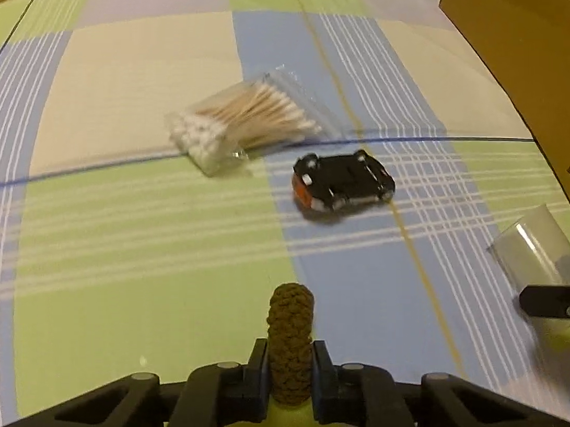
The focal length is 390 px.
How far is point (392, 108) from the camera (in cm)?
27.6
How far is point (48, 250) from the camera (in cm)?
17.8
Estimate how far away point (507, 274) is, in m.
0.22
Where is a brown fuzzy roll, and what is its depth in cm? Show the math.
Location: (291, 305)
Opposite edges: (287, 405), (292, 283)
Apparent size = sqrt((292 - 287)^2 + (405 - 283)^2) = 122 px
Real size ≈ 4.4 cm
Distance from the camera = focal length * real size / apparent size = 390 * 4.4 / 122 = 14.1 cm
